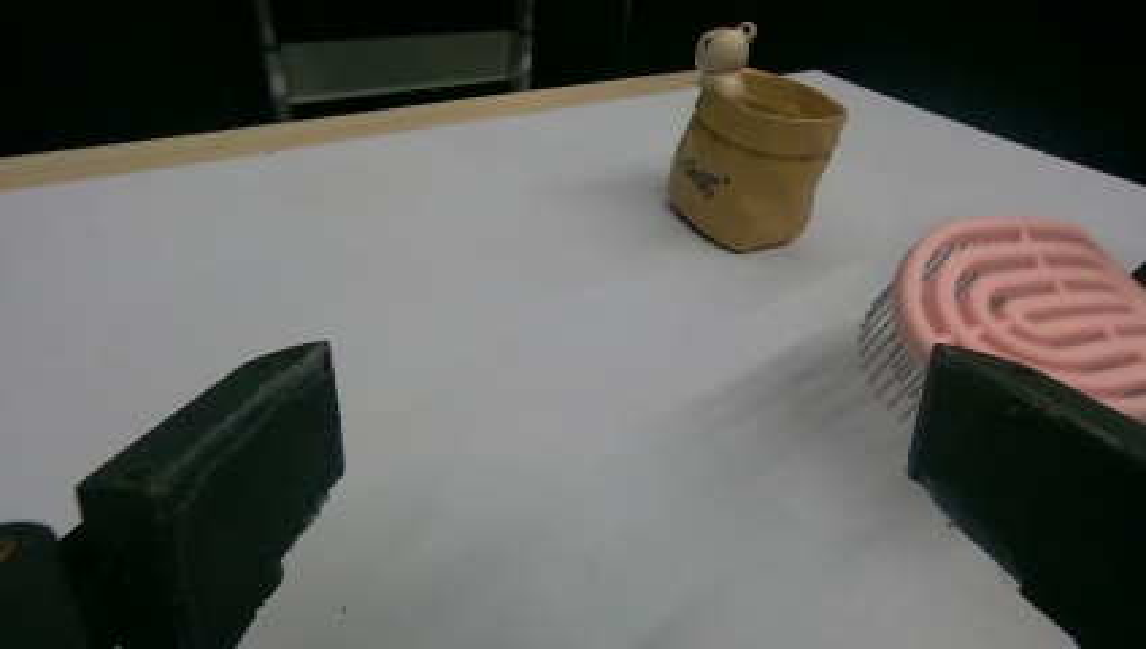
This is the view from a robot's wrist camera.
> Would you say the tan sack-shaped holder near (760, 139) or the pink plastic vented hairbrush near (1012, 290) is farther from the camera? Answer in a sentence.
The tan sack-shaped holder is deeper.
